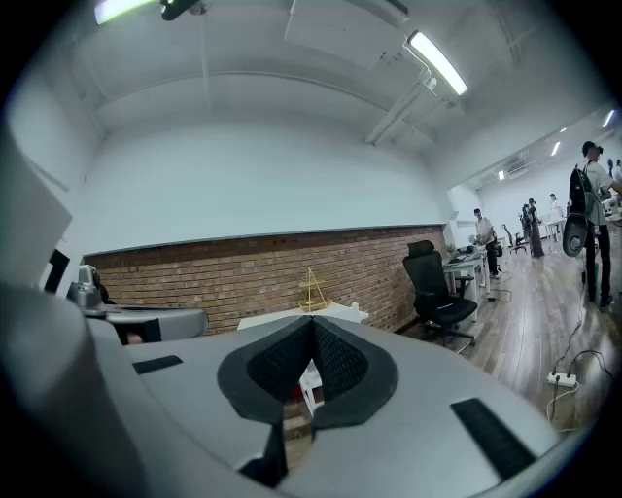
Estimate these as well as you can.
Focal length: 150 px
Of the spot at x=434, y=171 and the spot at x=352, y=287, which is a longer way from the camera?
the spot at x=434, y=171
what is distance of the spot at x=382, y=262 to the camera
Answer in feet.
5.6 ft
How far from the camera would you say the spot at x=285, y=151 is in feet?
4.7 ft
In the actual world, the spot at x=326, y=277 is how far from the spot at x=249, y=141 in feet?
5.4 ft
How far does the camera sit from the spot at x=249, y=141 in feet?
4.3 ft
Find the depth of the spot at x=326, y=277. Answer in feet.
4.7 ft
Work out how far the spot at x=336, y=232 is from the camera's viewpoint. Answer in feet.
5.2 ft
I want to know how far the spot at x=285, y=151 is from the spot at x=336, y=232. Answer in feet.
3.5 ft
